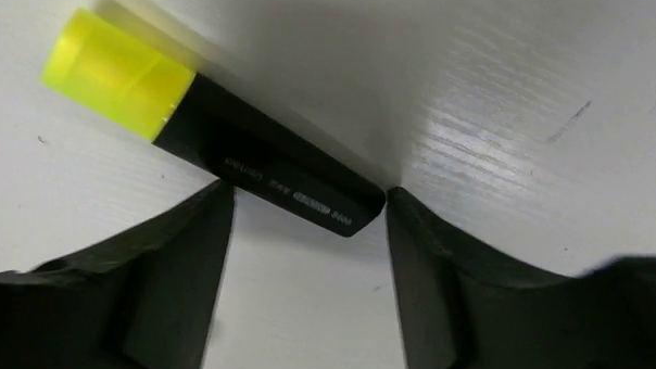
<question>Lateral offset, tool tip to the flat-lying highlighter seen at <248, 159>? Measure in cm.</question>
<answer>Left: 1.7 centimeters.</answer>
